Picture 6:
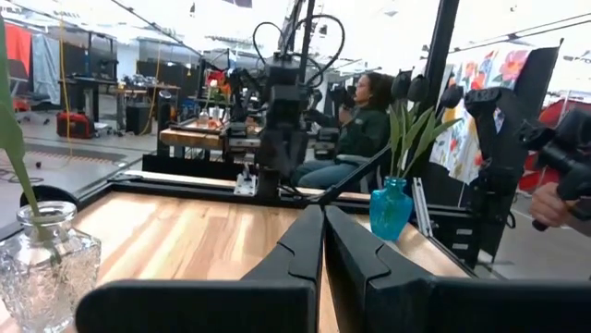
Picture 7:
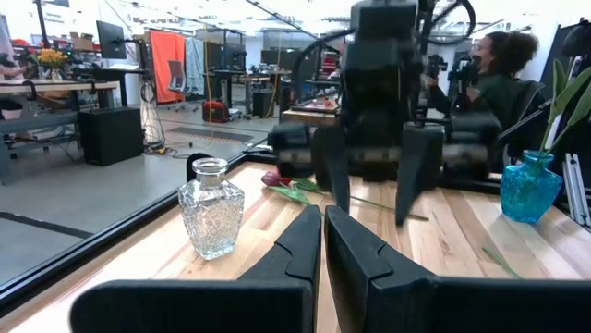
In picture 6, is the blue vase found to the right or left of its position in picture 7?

Left

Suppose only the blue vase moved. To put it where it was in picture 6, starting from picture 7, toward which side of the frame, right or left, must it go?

Left

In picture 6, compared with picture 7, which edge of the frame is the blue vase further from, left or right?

Right

